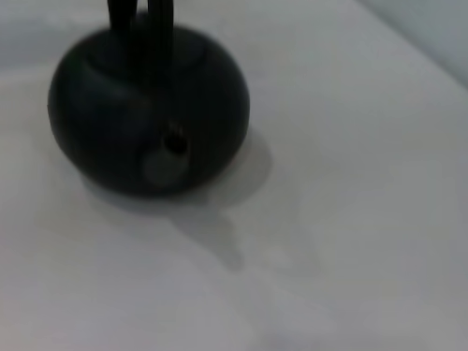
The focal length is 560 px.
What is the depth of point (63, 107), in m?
0.339
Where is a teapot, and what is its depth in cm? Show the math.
Location: (150, 116)
Endpoints: (79, 41), (218, 171)
Apparent size = √((218 − 79)² + (171 − 41)²) = 190 px
Real size ≈ 11.5 cm
Depth = focal length × real size ÷ apparent size = 560 × 11.5 ÷ 190 = 33.9 cm
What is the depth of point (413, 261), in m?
0.344
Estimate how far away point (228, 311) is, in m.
0.314
